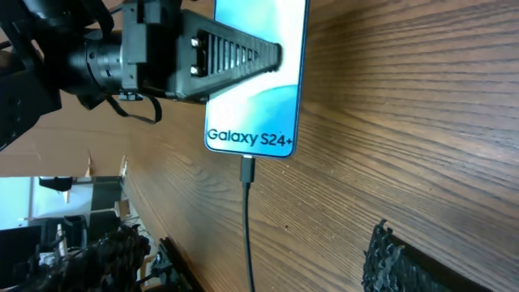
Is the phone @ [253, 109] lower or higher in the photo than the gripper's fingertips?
In the photo, the phone @ [253, 109] appears higher than the gripper's fingertips.
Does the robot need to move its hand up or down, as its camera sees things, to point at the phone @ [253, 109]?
Up.
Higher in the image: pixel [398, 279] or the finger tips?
The finger tips are higher in the image.
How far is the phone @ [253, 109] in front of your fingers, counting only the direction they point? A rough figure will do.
12 cm in the pointing direction.
